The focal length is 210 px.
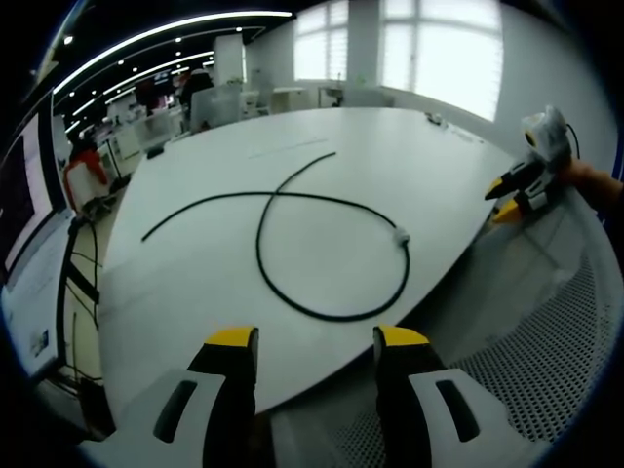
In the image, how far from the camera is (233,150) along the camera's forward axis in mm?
628

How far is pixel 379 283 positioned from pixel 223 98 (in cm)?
159.9

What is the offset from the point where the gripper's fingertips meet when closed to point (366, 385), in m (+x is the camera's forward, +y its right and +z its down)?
(0.058, 0.052, 0.103)

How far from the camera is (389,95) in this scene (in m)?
2.08

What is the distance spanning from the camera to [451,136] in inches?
38.31

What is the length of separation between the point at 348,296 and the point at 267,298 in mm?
104

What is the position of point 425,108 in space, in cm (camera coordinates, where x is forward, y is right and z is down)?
(184.0, 131.5, -149.9)

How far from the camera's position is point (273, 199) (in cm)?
41.1

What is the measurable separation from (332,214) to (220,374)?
1.105ft

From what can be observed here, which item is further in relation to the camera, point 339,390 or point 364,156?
point 364,156

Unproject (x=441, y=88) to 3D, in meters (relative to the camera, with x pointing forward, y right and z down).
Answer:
(1.583, 1.465, -1.701)

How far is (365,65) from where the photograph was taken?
6.816 feet

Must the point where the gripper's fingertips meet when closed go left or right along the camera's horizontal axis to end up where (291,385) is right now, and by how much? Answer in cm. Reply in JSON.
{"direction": "left", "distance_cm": 2.8}

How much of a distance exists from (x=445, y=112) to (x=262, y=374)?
2644 mm

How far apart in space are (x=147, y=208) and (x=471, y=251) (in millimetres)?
747

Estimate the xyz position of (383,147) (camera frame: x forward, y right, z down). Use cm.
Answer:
(65.5, 24.5, -31.0)

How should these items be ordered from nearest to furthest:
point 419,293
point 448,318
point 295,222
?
point 448,318 < point 419,293 < point 295,222

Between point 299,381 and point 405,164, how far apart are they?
0.61m

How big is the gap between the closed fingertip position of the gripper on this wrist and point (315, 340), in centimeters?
11.6

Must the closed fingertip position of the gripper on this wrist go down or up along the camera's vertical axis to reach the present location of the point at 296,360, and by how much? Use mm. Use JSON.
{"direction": "down", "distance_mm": 78}

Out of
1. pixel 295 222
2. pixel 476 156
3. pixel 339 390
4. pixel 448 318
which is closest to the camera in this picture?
pixel 339 390

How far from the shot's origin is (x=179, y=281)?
262mm

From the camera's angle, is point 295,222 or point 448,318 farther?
point 295,222

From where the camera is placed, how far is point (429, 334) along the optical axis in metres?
0.21

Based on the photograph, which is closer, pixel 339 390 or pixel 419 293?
pixel 339 390

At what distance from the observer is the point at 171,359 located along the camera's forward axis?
0.18 metres

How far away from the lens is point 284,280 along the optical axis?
0.27 m
